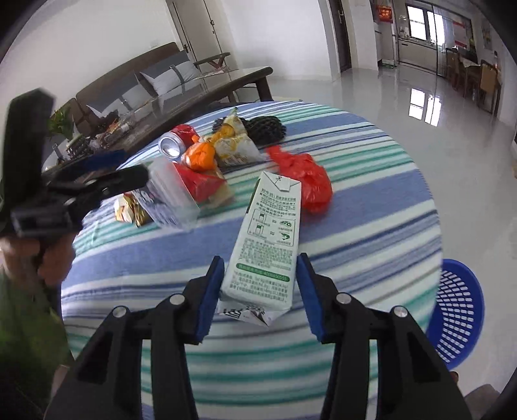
Operator: What depth direction, closer to the camera or farther from it, takes the can at <171, 146> to the red bag at <303, 176>?
Robot: Closer
Operator: Does the carton at <269, 239> measure under 70 mm across?
Robot: Yes
Operator: Relative to the carton at <269, 239>, where is the can at <171, 146> along the camera's left/right, up/down and forward/back axes?
Robot: 171 mm to the left, 146 mm up and 211 mm forward
Operator: in this photo, which way does the red bag at <303, 176> have to slide to end up at the can at <171, 146>: right or left?
Robot: Left
